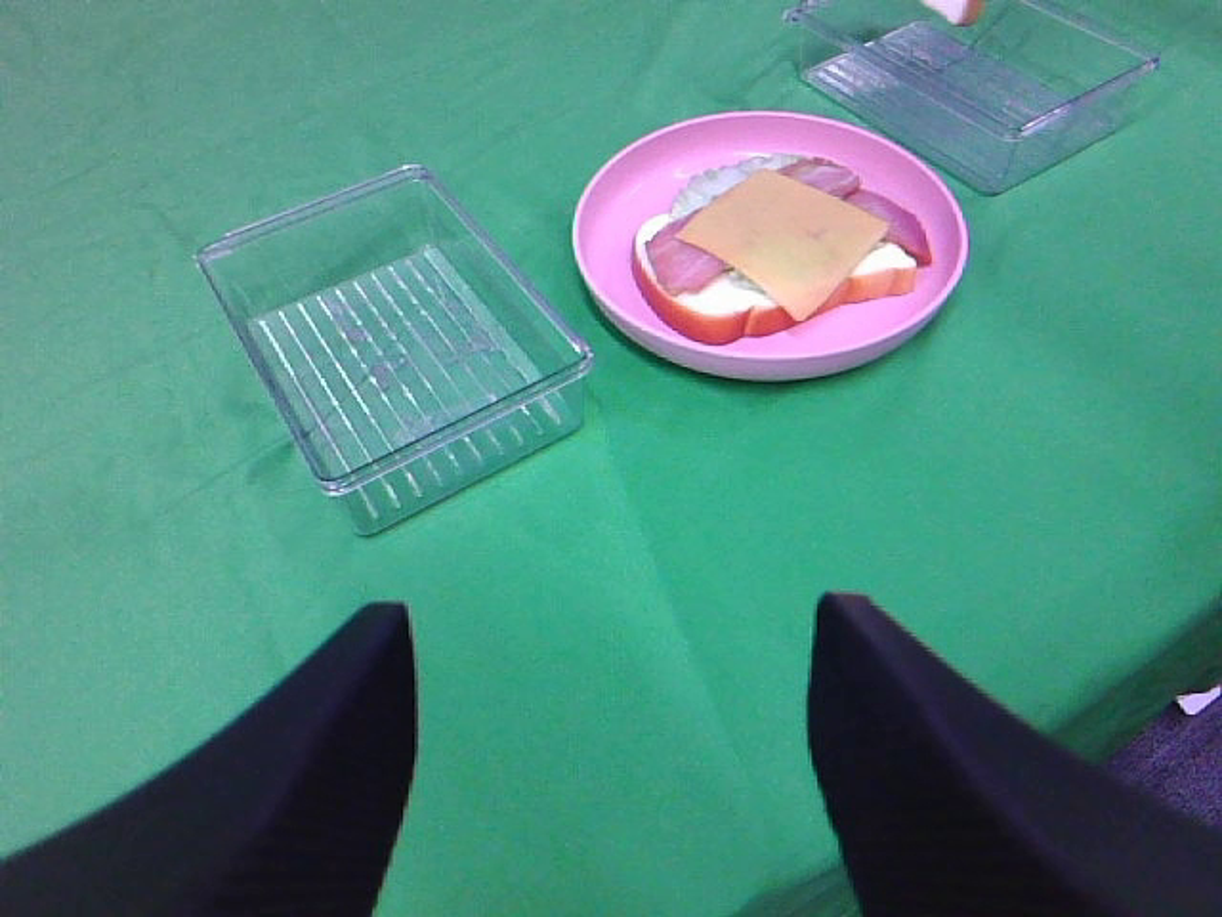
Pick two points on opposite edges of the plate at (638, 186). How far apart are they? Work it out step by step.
Actual size ~ 21.0 cm
Opposite edges: (573, 245), (967, 245)
Size in the image = 967 - 573 = 394 px
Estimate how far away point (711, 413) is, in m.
0.469
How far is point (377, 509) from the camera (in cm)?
42.9
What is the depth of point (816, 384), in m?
0.477
